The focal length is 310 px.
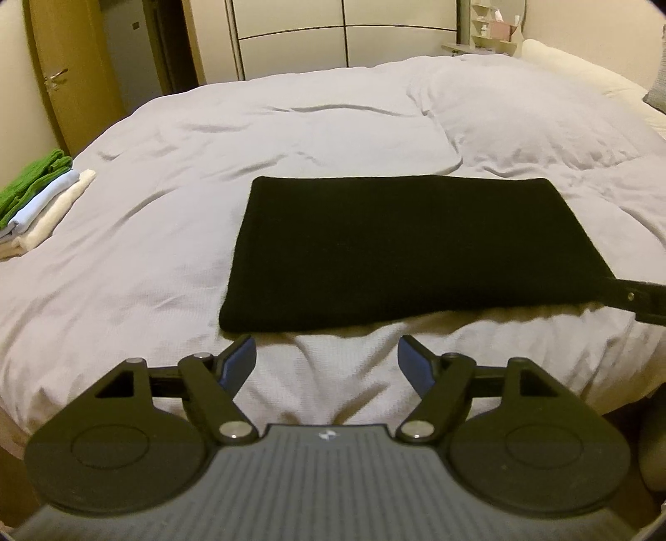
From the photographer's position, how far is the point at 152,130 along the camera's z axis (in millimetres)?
707

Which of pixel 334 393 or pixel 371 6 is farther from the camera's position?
pixel 371 6

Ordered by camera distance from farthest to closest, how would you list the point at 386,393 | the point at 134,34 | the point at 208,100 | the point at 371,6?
the point at 134,34 > the point at 371,6 > the point at 208,100 > the point at 386,393

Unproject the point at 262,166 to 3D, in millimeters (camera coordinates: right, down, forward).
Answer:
(-126, -187, 548)

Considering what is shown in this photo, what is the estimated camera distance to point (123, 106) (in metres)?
1.879

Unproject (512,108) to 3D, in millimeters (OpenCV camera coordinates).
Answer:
(417, -359, 547)

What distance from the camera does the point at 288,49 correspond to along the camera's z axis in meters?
1.835

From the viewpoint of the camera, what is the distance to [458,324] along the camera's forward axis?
25.9 cm

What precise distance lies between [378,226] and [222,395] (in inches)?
11.00

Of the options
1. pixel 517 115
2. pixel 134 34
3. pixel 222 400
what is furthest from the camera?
pixel 134 34

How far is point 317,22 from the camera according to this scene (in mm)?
1693

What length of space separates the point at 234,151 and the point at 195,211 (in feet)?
0.779

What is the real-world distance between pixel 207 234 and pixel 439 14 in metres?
2.407

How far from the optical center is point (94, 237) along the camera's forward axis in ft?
1.316

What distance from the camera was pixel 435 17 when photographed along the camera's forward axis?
162.5 cm

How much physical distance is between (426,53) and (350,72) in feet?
4.121

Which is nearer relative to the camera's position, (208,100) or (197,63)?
(208,100)

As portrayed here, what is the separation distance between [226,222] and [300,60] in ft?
6.895

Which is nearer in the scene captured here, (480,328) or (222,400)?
(222,400)

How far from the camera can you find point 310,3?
5.188 feet

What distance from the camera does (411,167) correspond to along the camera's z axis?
19.94 inches

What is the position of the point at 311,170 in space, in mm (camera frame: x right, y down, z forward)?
(-31, -169, 529)

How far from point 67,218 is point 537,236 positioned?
84.9 centimetres
